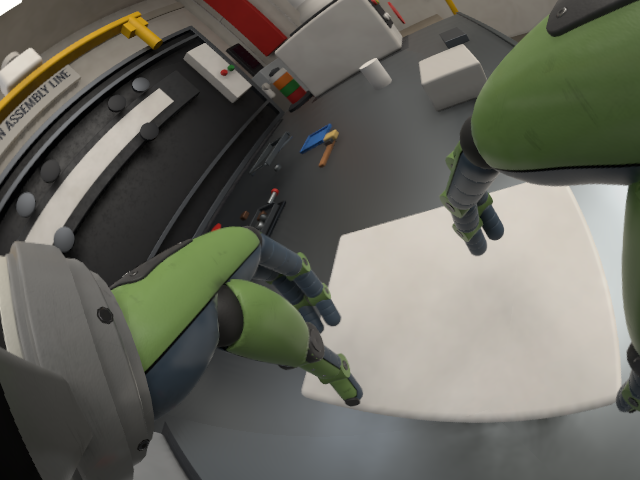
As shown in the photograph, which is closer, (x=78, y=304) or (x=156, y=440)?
(x=78, y=304)

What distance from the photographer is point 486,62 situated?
1.865ft

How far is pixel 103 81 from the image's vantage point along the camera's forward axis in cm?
110.7

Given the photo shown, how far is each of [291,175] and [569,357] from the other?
1041 millimetres

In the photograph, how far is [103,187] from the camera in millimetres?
1108

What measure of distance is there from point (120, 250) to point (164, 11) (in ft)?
13.92

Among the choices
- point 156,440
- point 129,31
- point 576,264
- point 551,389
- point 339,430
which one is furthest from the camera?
point 129,31

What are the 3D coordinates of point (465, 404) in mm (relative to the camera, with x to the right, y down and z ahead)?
(106, 120, 133)

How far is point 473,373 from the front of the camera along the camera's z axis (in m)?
0.14

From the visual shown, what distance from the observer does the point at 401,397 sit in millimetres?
169

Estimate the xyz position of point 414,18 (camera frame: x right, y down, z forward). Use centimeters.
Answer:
(131.0, -307.0, 232.6)

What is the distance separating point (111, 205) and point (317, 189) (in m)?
1.40

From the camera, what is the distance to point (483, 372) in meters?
0.14

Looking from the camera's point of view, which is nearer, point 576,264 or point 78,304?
point 78,304

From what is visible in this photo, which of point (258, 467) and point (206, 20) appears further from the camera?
point (206, 20)

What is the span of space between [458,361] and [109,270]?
1724 mm

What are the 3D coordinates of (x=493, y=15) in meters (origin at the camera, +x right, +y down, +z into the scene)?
(2.347, -3.037, 1.794)

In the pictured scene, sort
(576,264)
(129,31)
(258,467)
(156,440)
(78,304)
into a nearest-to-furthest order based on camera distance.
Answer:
(78,304) → (576,264) → (258,467) → (156,440) → (129,31)

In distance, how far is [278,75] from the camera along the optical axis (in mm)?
1876

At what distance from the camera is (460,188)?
0.08 metres

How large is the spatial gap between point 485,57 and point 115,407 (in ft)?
3.58

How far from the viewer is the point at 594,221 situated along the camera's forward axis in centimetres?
19.6

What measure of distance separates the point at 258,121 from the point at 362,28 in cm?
136.5
